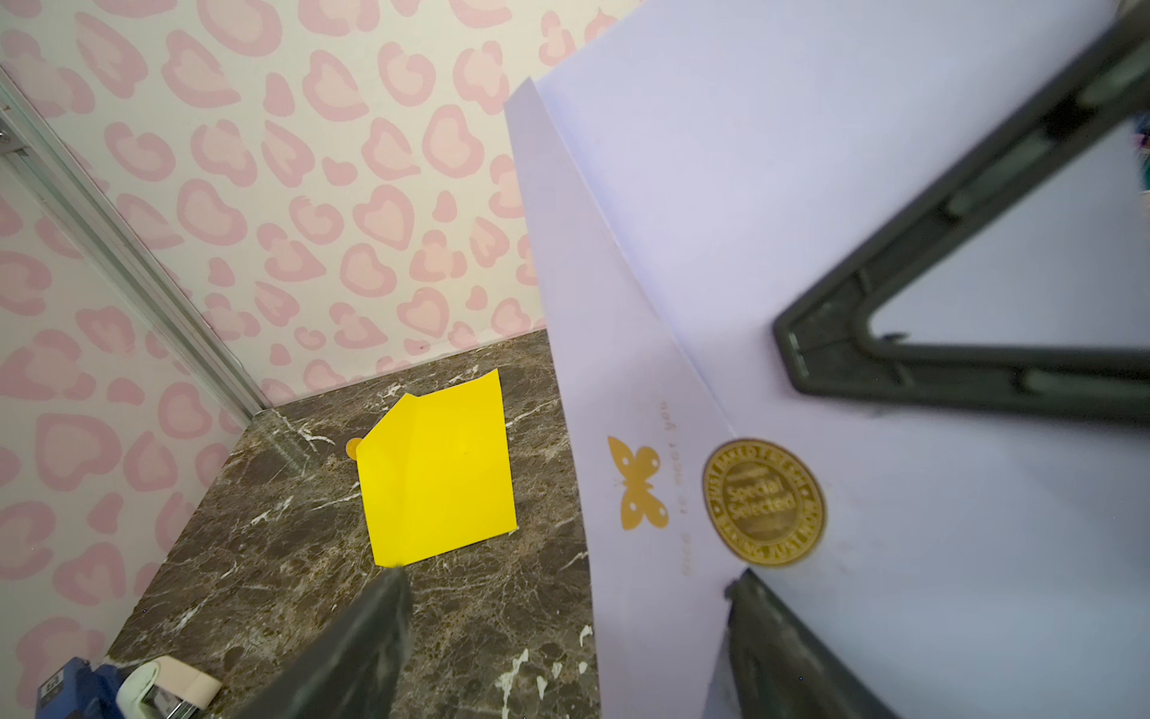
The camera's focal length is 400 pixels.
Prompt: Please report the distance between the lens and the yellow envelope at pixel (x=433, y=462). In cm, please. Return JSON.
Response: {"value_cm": 42.8}

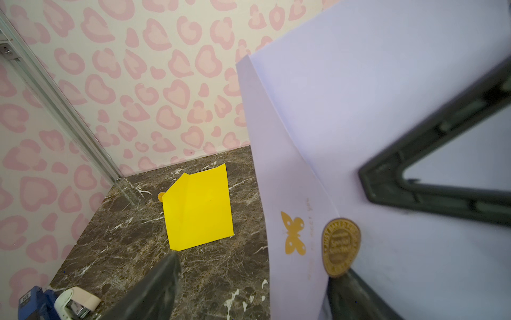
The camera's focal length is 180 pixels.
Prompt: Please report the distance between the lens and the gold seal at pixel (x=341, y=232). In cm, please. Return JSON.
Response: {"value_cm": 8.2}

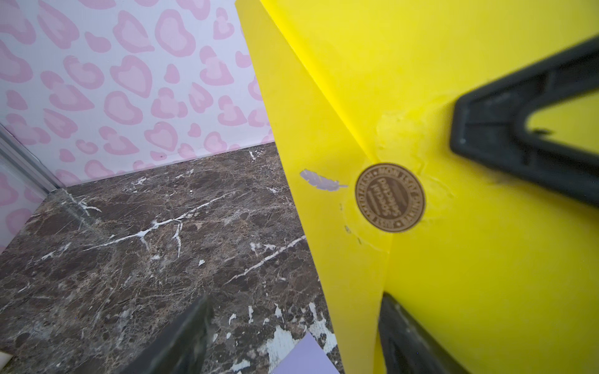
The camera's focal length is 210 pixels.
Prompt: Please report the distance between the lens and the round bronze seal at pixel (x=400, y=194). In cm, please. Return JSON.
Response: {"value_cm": 6.5}

